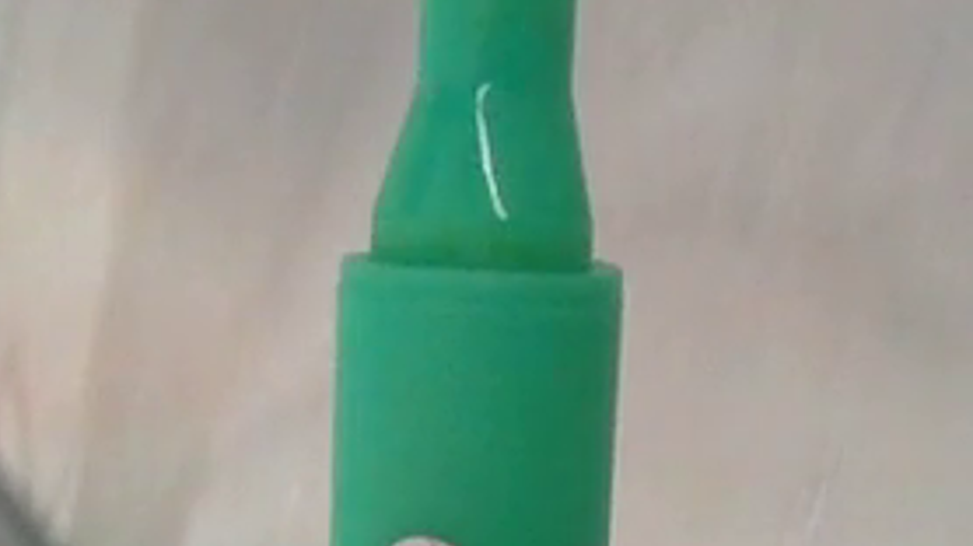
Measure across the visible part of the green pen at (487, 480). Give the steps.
Physical size ≈ 1.4 cm
Edges: (334, 472), (610, 487)
Size in pixels = √((610 - 334)² + (487 - 472)²) = 276 px
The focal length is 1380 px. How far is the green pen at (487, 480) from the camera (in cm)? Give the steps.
Depth = focal length × physical size / size in pixels = 1380 × 1.4 / 276 = 7.0 cm
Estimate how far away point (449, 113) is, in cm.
6.7
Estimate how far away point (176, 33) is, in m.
0.376
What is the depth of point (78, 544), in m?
0.459
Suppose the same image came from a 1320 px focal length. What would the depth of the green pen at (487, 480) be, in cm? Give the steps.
Depth = focal length × physical size / size in pixels = 1320 × 1.4 / 276 = 6.7 cm
